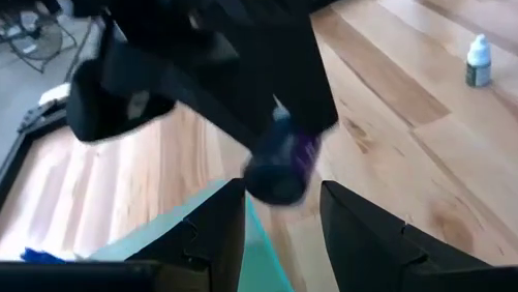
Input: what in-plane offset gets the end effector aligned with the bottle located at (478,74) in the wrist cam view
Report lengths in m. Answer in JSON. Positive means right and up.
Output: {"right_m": 0.189, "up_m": 0.008}
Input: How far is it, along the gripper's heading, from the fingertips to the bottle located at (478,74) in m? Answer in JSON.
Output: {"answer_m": 0.209}
